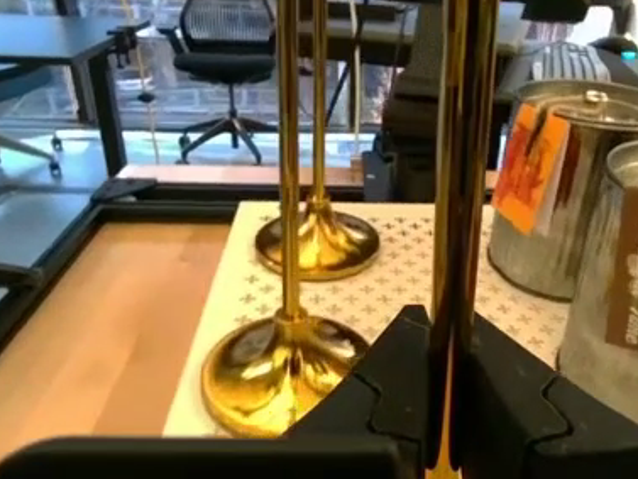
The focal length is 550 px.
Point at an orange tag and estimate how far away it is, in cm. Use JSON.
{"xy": [533, 149], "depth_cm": 23.6}
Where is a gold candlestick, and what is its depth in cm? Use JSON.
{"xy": [337, 237], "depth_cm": 29.1}
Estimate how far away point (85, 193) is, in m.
2.63
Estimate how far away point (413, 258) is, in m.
0.30
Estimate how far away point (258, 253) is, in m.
0.29
